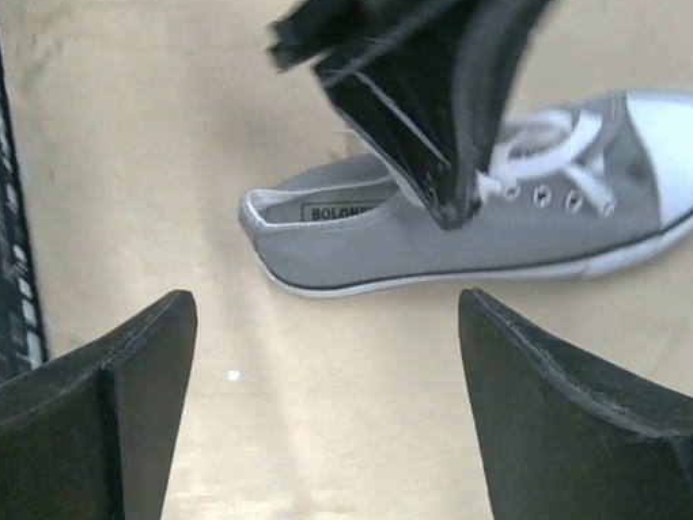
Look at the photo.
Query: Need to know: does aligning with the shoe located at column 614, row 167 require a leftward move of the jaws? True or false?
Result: false
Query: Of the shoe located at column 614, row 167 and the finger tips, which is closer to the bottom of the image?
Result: The finger tips are closer to the bottom edge than the shoe located at column 614, row 167.
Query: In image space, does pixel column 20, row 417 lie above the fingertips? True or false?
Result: False.
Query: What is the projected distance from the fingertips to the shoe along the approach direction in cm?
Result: Still 13.2cm.
